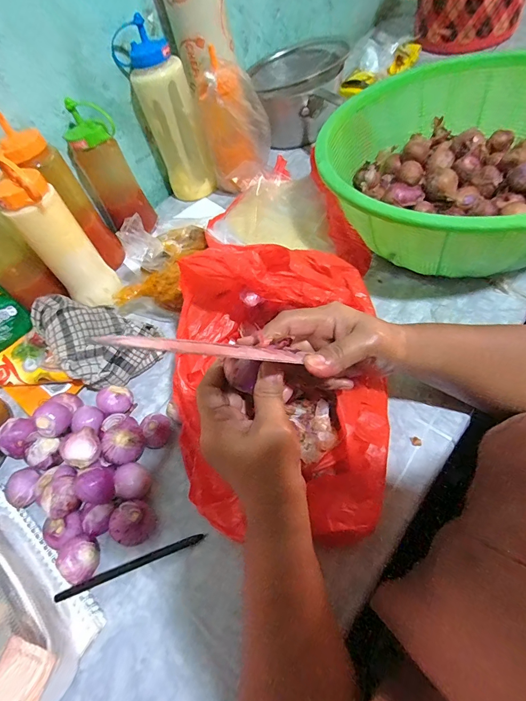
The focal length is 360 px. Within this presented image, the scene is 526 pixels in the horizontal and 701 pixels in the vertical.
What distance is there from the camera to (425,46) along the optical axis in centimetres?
81.6

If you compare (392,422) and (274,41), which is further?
(274,41)

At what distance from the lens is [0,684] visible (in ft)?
0.80

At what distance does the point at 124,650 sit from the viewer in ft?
0.97

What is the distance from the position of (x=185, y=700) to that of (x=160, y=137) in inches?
28.35

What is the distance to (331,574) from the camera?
30.1 cm

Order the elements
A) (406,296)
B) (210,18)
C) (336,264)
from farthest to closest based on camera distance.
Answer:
(210,18) > (406,296) > (336,264)

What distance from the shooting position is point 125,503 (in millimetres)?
340

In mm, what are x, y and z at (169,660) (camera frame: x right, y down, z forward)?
(-77, 255, 286)

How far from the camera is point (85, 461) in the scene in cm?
35.0

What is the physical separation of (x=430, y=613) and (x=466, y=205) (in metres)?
0.48

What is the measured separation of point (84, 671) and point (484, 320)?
53.1cm

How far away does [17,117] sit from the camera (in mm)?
479

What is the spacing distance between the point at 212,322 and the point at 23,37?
1.416 ft

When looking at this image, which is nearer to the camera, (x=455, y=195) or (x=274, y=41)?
(x=455, y=195)

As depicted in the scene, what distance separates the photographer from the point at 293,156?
0.70 metres

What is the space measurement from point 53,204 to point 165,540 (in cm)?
41.0

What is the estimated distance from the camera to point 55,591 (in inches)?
12.70

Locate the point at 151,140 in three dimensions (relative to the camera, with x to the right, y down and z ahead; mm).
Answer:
(-199, -371, 636)

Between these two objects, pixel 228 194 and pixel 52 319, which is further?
pixel 228 194

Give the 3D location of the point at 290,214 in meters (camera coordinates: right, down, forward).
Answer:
(0.041, -0.206, 0.547)

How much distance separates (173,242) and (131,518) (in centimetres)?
35.9

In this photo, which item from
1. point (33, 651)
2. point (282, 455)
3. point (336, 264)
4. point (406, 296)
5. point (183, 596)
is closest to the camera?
point (282, 455)
